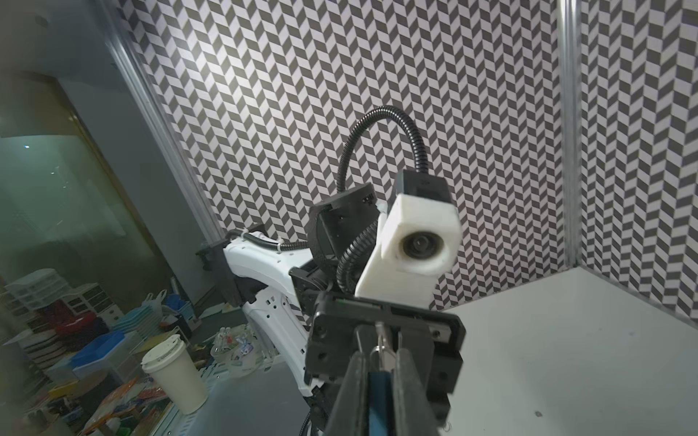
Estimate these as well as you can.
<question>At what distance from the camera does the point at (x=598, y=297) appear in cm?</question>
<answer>around 61.3 centimeters</answer>
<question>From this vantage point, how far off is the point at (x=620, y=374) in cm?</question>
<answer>around 44.5 centimeters</answer>
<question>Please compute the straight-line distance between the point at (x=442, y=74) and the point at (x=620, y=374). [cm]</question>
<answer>around 68.8 centimeters</answer>
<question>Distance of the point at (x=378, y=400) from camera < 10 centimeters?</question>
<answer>yes</answer>
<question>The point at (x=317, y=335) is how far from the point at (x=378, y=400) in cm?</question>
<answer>around 8.3 centimeters</answer>
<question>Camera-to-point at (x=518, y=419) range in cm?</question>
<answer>around 42.8 centimeters</answer>
